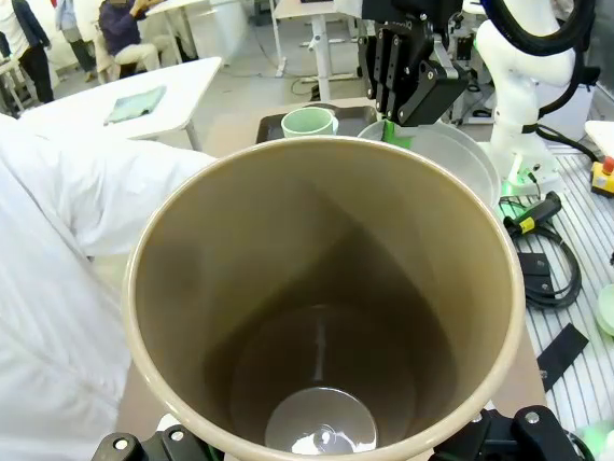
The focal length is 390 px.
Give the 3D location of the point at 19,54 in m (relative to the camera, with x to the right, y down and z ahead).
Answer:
(-3.035, -1.917, 3.038)

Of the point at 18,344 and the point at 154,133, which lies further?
the point at 154,133

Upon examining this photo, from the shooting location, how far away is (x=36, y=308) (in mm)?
388

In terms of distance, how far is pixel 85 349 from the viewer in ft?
1.487

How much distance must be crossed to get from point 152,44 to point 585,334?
426.2cm

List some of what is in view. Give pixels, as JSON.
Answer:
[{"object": "white desk", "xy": [312, 14]}]

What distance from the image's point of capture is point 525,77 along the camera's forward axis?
29.21 inches

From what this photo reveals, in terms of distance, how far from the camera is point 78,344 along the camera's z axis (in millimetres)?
443

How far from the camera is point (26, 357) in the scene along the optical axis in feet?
1.160

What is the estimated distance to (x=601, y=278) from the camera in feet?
2.271

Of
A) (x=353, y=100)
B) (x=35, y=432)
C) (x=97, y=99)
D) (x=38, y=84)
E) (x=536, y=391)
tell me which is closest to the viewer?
(x=35, y=432)

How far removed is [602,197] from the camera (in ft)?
2.834

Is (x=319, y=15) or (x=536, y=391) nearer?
(x=536, y=391)

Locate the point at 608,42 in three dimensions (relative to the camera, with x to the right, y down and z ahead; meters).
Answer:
(2.962, -1.909, 2.699)

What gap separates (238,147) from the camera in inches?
36.30

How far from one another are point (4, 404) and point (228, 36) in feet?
15.876

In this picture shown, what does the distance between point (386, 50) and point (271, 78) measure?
12.037 feet

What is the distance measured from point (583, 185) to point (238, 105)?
9.510ft
